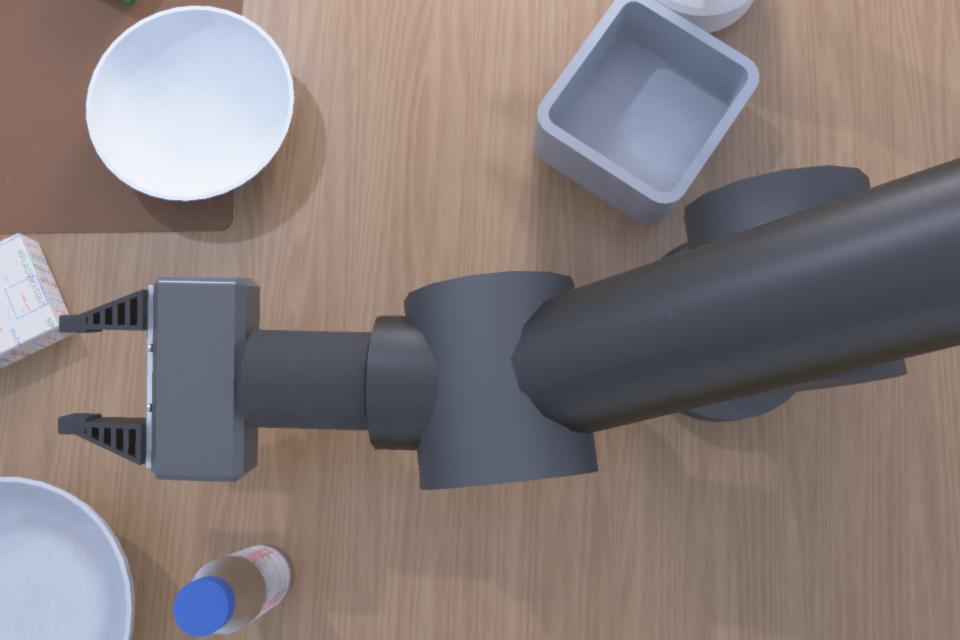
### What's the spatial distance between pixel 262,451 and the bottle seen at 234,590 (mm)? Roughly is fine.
139mm

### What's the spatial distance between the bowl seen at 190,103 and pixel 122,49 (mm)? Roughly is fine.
60mm

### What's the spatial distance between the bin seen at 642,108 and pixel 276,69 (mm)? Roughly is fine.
281mm

